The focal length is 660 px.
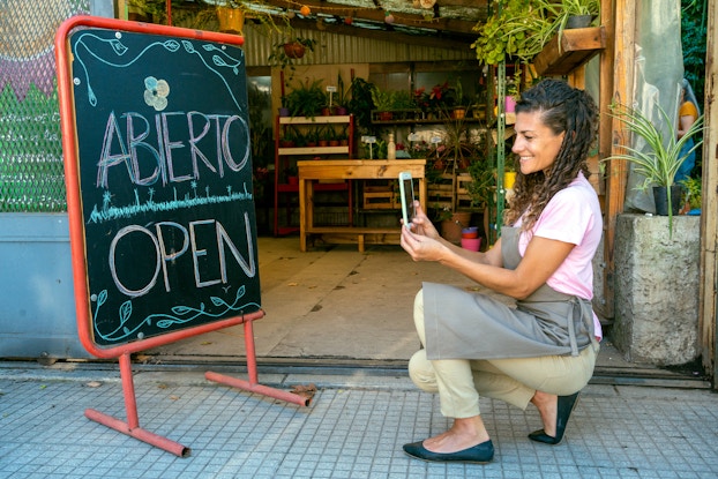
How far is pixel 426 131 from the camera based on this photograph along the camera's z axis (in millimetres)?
10305

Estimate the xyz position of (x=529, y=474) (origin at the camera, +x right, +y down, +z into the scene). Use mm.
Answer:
(620, 857, 2414)

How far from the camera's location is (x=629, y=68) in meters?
3.62

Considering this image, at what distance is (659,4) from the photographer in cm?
354

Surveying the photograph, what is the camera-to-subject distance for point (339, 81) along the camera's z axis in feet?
34.6

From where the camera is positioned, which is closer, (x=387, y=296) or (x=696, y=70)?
(x=696, y=70)

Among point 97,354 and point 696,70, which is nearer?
point 97,354

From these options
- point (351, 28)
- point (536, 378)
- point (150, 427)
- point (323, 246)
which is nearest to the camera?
point (536, 378)

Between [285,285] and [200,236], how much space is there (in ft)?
9.94

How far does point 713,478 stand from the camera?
237 cm

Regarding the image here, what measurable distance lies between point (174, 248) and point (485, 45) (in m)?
3.76

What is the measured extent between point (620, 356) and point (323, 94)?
7.63m

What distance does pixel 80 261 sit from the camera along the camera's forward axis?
2562mm

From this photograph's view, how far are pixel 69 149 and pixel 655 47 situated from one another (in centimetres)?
297

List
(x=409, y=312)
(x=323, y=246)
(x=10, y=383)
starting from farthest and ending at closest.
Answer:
(x=323, y=246) > (x=409, y=312) > (x=10, y=383)

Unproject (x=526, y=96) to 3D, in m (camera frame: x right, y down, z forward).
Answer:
(0.61, -0.52, 2.39)

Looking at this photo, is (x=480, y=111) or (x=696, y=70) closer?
(x=696, y=70)

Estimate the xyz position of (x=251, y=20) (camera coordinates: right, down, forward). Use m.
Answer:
(-1.53, -3.11, 9.40)

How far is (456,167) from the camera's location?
934cm

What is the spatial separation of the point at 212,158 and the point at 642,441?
2.17 meters

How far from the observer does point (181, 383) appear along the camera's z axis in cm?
342

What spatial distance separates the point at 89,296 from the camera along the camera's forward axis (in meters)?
2.59

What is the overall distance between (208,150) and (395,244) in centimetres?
553
